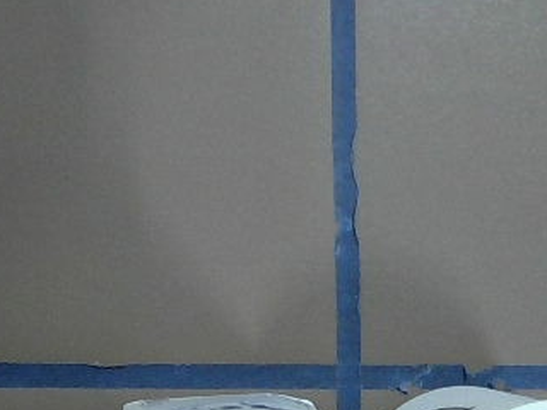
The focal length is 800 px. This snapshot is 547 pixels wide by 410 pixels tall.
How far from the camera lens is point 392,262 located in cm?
32.7

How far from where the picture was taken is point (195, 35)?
1.075ft

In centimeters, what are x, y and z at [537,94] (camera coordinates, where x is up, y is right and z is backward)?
(4.5, 10.8, -34.6)

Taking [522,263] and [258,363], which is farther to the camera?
[522,263]

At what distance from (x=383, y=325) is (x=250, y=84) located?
111 mm

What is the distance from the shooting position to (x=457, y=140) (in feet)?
1.109

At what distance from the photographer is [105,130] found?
0.317 m

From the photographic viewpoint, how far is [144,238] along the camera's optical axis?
31.4 cm

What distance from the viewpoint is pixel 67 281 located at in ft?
1.008

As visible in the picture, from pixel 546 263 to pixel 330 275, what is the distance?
0.292ft

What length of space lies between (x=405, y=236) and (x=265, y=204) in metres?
0.059

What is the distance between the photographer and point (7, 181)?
30.9 centimetres

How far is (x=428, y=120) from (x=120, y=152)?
0.126 m

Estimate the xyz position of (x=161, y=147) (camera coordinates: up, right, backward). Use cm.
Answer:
(2.3, -4.5, -32.0)

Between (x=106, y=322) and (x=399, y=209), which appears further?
(x=399, y=209)

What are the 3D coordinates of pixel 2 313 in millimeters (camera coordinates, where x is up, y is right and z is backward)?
(-42, -106, -302)

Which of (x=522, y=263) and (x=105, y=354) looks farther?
(x=522, y=263)

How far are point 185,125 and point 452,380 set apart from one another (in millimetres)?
149

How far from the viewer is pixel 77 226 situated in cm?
31.1

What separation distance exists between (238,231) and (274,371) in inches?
2.28

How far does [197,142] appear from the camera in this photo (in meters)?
0.322
